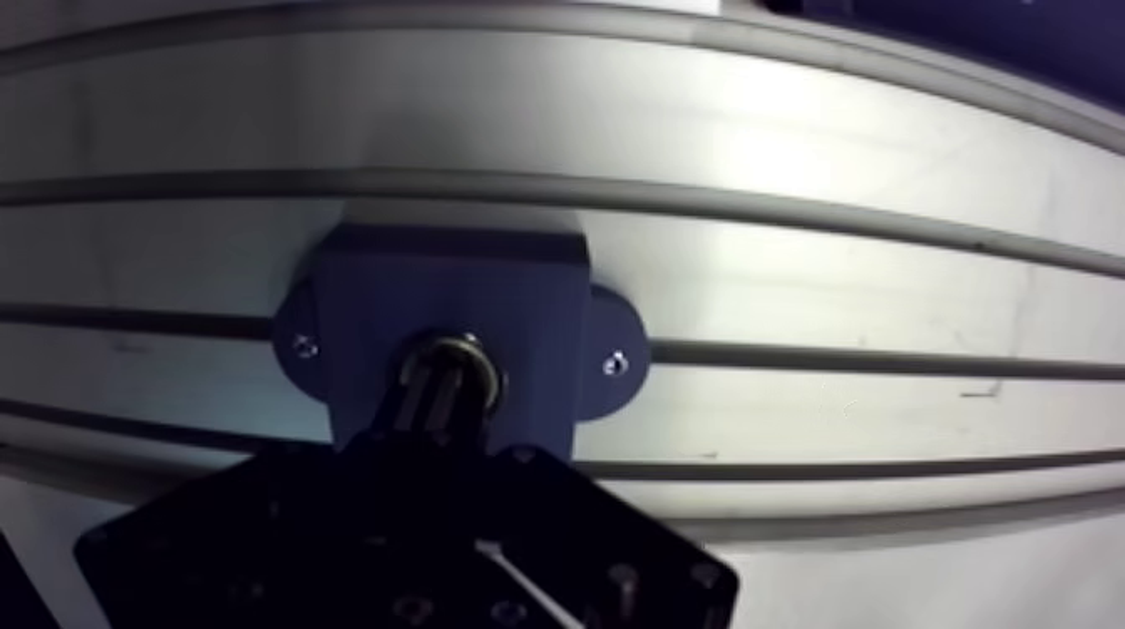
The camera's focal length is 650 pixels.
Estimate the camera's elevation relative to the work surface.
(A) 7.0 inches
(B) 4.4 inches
A
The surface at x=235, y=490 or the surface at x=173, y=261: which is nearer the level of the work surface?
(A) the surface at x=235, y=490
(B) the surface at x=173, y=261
B
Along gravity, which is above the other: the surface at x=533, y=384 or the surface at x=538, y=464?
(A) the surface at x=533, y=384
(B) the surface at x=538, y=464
B
